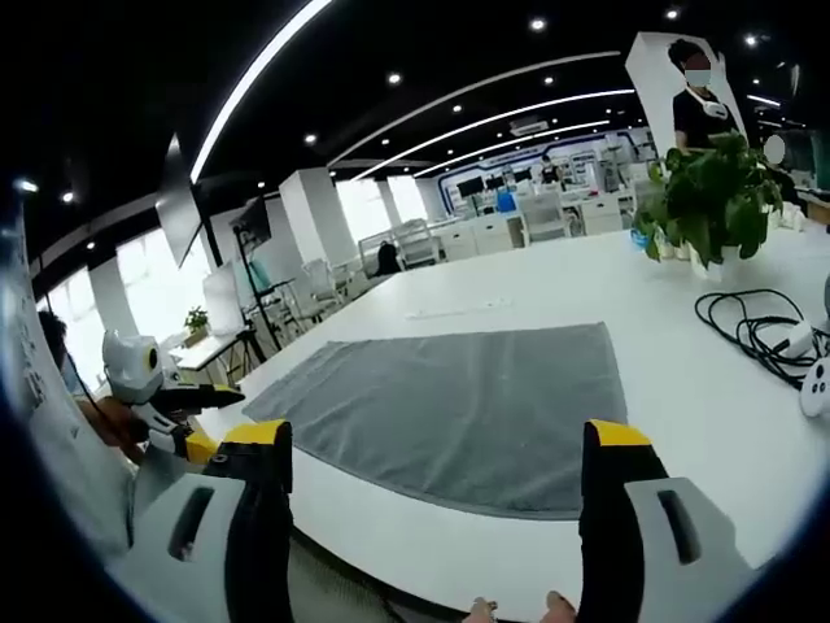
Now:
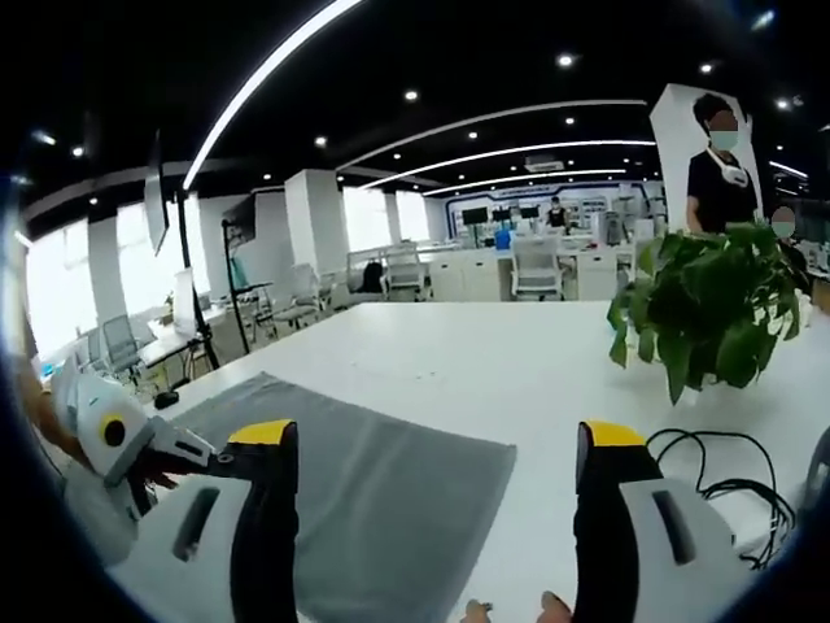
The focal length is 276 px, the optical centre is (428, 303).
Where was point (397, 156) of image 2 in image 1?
[385, 141]
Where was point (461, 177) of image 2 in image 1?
[449, 152]
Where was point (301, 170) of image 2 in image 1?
[294, 172]
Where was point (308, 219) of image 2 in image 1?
[309, 218]
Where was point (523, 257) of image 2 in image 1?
[529, 214]
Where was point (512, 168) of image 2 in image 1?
[499, 135]
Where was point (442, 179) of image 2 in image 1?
[431, 158]
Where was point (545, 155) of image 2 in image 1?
[529, 117]
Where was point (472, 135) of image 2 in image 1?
[456, 109]
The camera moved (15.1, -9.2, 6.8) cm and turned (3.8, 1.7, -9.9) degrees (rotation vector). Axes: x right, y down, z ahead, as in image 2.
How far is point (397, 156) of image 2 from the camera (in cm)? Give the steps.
Match in image 1: (385, 141)
Lens distortion: too large to triangulate
Depth by eye ≈ 487.9 cm
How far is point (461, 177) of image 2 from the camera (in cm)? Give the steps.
Match in image 1: (449, 152)
Lens distortion: too large to triangulate
Depth by eye ≈ 586.1 cm
